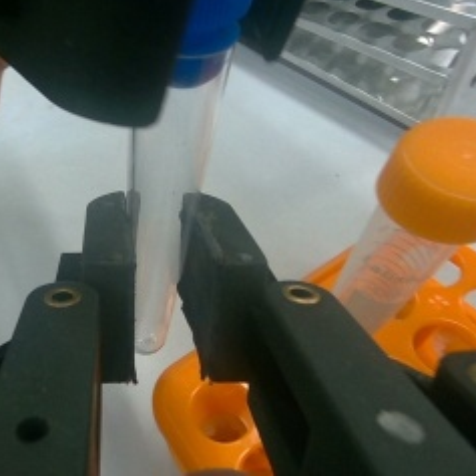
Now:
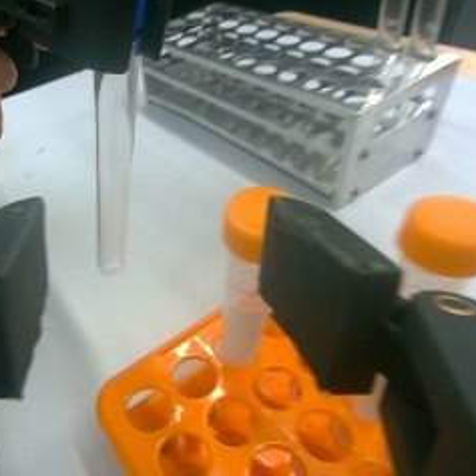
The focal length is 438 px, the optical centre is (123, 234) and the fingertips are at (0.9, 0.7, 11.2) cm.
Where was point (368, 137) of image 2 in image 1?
out of view
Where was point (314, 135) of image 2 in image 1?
[406, 53]
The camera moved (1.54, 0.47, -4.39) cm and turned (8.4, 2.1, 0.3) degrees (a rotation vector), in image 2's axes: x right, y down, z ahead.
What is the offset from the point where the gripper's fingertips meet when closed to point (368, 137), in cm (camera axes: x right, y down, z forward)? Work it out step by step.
In image 1: out of view, so can't triangulate
Depth ~ 27.3 cm
Right of the camera = (x - centre x) * depth / focal length = (368 - 123) * 27.3 / 438 = 15.3 cm
Down from the camera = (y - centre y) * depth / focal length = (137 - 234) * 27.3 / 438 = -6.0 cm
Offset = (right, down, depth) - fingertips = (15.3, -6.0, 27.3) - (0.9, 0.7, 11.2) = (14.4, -6.7, 16.1) cm
Between the fingers? no
